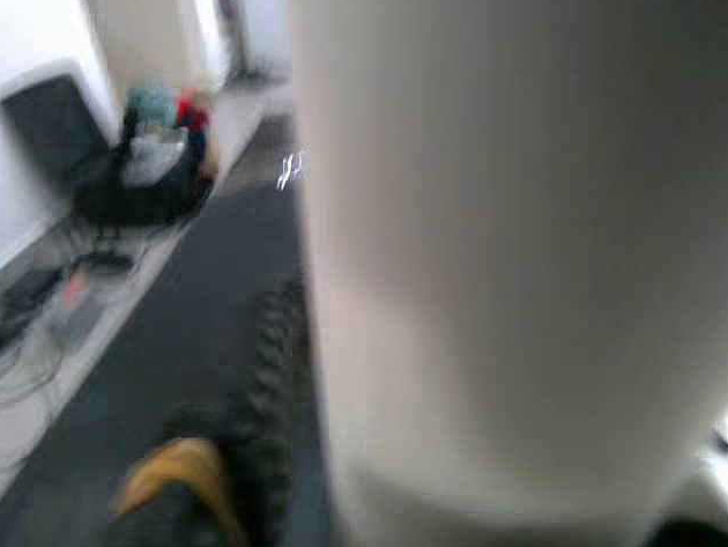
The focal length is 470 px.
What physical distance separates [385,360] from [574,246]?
0.110 ft

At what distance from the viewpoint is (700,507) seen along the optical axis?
7.4 centimetres

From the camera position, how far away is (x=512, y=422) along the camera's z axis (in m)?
0.06

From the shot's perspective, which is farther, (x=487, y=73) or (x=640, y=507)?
(x=640, y=507)

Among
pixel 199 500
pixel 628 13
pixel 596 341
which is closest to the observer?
pixel 628 13

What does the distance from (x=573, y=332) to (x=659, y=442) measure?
24mm

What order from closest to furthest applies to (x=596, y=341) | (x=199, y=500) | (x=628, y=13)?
(x=628, y=13)
(x=596, y=341)
(x=199, y=500)

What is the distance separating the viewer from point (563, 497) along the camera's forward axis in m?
0.07

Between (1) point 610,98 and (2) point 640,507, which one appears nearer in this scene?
(1) point 610,98

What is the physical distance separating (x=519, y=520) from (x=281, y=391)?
52 mm

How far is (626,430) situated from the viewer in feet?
0.20

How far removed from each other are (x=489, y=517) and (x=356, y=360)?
0.03 m

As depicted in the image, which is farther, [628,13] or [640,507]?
[640,507]

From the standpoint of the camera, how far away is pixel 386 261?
2.31 inches

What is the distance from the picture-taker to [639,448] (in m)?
0.06

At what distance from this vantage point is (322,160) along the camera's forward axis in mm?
47

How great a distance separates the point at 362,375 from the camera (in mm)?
70

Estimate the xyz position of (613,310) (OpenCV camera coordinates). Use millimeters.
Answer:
(22, 3, 41)

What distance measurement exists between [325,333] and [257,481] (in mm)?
40

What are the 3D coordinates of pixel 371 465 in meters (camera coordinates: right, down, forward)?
(0.001, 0.032, 0.078)

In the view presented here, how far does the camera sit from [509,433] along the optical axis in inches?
2.53

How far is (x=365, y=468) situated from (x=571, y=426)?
3.4 cm

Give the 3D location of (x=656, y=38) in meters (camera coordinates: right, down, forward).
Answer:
(0.021, -0.017, 0.034)
